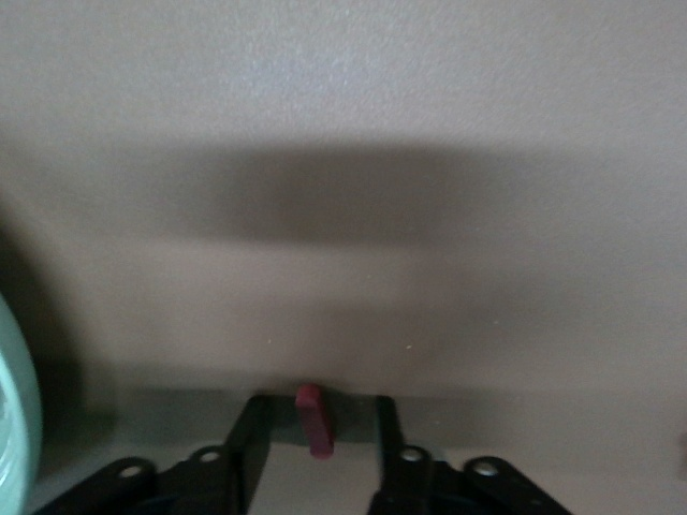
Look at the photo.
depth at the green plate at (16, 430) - 121 millimetres
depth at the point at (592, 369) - 147 millimetres
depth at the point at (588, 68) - 117 millimetres
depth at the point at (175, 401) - 152 millimetres
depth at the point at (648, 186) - 127 millimetres
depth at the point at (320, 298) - 140 millimetres
